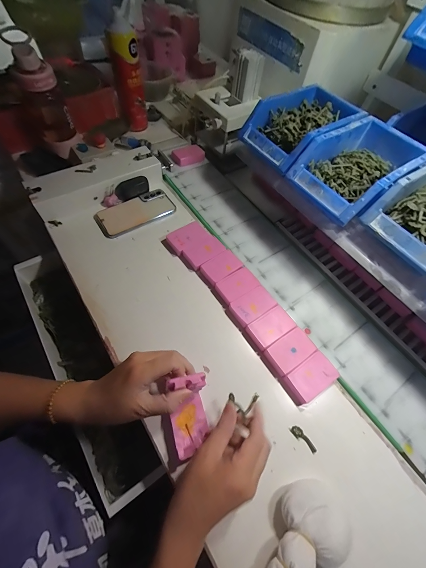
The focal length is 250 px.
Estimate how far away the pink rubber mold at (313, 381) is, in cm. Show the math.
Edge pixels: (288, 395), (331, 362)
Real span across the view ~ 7.8 cm
Apparent span = sqrt((331 - 288)**2 + (395 - 362)**2) = 54 px
Distance = focal length * real span / apparent span = 250 * 7.8 / 54 = 36.1 cm
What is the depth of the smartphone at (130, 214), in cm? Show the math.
Edge pixels: (99, 227), (169, 198)
Real span across the view ~ 15.4 cm
Apparent span = sqrt((169 - 99)**2 + (227 - 198)**2) = 76 px
Distance = focal length * real span / apparent span = 250 * 15.4 / 76 = 50.7 cm
